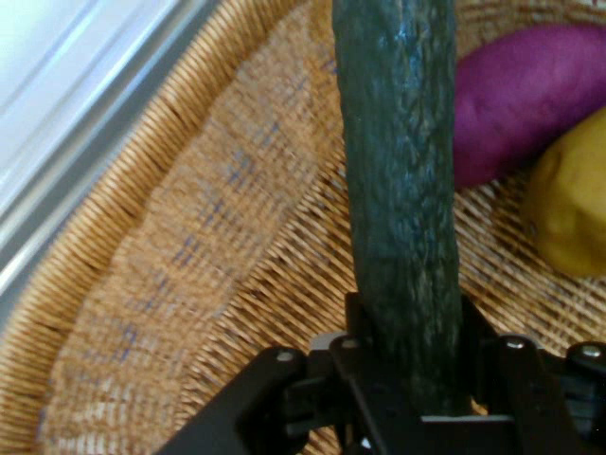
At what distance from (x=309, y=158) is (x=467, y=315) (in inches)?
5.06

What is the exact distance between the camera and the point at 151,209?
23.3 centimetres

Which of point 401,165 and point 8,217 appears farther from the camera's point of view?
point 8,217

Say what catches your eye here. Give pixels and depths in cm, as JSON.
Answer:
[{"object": "purple sweet potato", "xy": [530, 100], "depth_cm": 21.4}, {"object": "yellow-brown potato", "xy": [573, 203], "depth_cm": 19.9}]

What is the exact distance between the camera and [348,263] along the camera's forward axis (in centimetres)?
25.9

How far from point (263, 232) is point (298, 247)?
18 mm

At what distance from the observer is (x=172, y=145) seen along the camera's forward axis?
229 mm

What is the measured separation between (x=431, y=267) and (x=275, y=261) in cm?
12.8

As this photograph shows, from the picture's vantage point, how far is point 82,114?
336 millimetres

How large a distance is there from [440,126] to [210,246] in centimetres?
14.1

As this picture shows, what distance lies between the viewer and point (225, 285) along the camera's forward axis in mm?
262

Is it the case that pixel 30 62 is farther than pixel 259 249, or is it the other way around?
pixel 30 62

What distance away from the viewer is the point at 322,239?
0.865 feet

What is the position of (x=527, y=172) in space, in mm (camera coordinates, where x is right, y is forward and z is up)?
(97, 249, 23)

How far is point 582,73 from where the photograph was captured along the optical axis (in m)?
0.213

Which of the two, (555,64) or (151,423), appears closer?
(555,64)

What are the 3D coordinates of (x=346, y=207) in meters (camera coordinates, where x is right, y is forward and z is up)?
(0.020, 0.265, 0.009)

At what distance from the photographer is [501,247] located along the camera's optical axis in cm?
24.4
